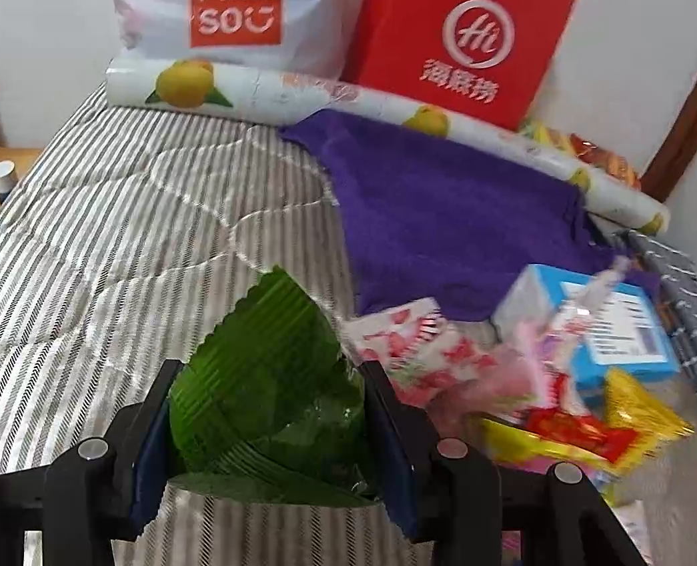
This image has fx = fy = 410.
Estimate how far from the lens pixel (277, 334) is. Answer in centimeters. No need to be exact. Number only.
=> 8
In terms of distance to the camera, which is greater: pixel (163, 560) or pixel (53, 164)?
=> pixel (53, 164)
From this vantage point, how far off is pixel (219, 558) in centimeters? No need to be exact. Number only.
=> 14
